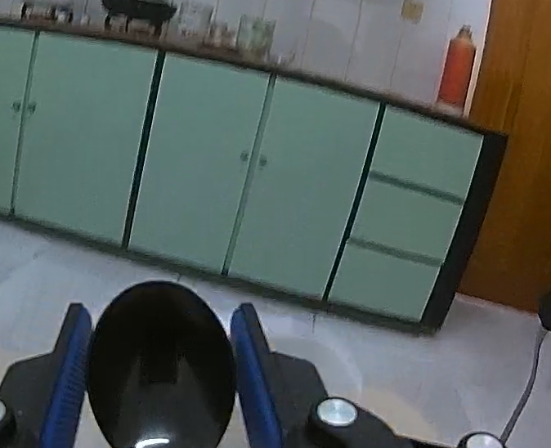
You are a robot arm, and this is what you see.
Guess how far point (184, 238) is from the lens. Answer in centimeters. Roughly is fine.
172 centimeters
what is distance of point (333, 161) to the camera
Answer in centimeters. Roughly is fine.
162 centimeters
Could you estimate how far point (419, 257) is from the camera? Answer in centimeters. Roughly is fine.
171 centimeters
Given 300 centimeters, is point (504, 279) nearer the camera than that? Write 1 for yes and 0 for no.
1
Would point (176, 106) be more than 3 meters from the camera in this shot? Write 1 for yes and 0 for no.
0
